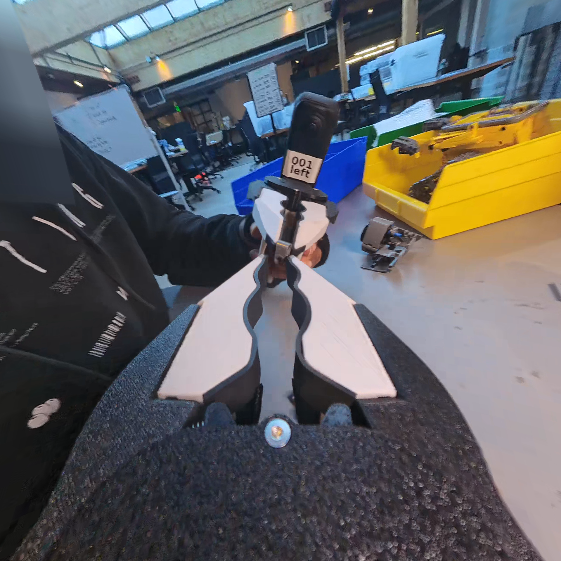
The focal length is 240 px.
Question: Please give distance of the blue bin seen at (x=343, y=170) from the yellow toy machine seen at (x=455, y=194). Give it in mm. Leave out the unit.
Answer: 282

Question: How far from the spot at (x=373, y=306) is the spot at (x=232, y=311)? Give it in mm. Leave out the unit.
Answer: 213

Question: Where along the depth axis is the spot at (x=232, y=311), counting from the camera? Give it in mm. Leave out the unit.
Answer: 91

